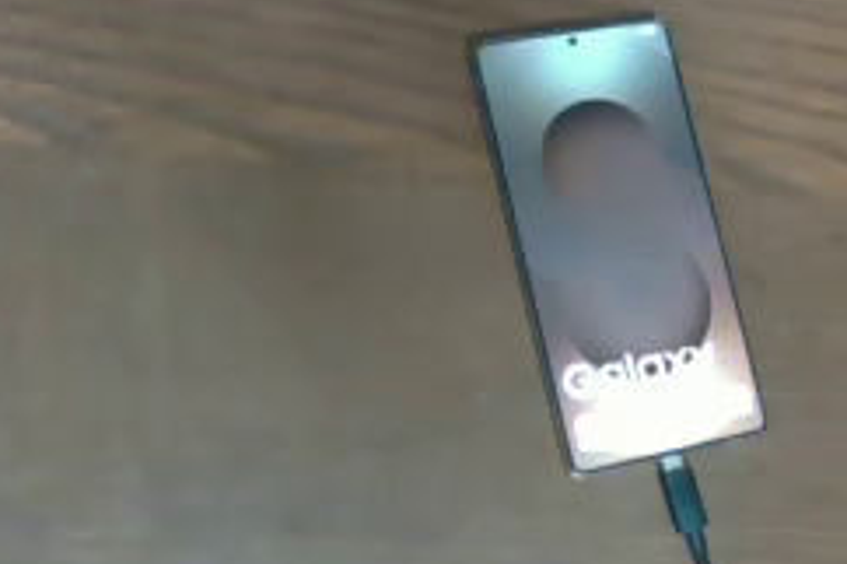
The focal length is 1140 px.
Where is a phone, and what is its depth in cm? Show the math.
Pixel: (582, 96)
Endpoints: (566, 26), (666, 449)
Size in the image = √((666 - 566)² + (449 - 26)²) = 435 px
Real size ≈ 16.1 cm
Distance from the camera = focal length · real size / size in the image = 1140 · 16.1 / 435 = 42.2 cm
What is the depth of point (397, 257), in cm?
40.6
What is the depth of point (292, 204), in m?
0.40
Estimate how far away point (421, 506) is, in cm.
39.5
